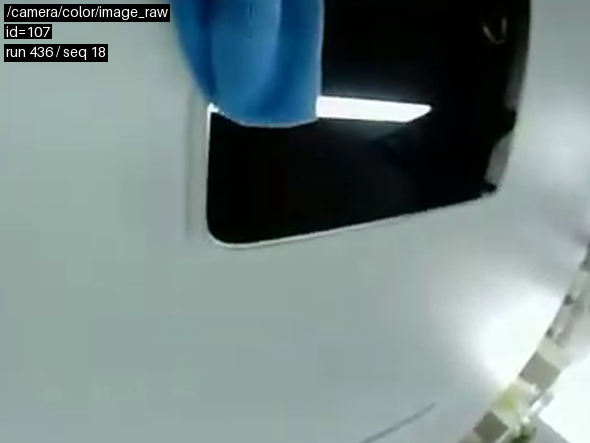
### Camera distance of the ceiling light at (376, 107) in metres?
0.170

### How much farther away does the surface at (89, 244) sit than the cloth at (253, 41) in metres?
0.038

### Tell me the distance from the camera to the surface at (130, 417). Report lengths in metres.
0.206

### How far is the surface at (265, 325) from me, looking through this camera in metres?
0.210

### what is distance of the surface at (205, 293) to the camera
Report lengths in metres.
0.181

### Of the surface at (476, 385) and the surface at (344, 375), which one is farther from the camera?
surface at (476, 385)

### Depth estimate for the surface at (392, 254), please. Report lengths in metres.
0.234

